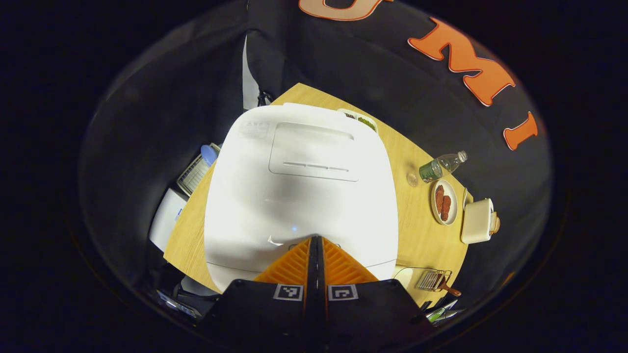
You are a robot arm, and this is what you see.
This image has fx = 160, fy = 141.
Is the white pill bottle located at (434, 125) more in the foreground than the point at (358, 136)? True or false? I can't find the white pill bottle in this picture.
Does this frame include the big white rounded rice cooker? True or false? true
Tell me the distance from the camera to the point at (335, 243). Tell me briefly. About 15.4 cm.
